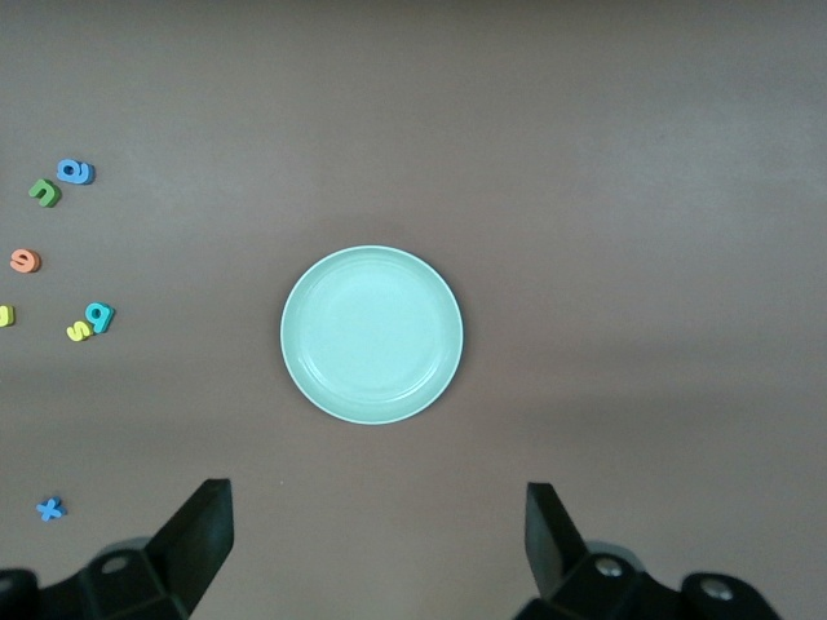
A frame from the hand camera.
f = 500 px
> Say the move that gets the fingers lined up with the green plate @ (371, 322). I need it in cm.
left: 3.6 cm, up: 0.2 cm
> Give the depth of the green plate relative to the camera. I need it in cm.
around 56.2 cm
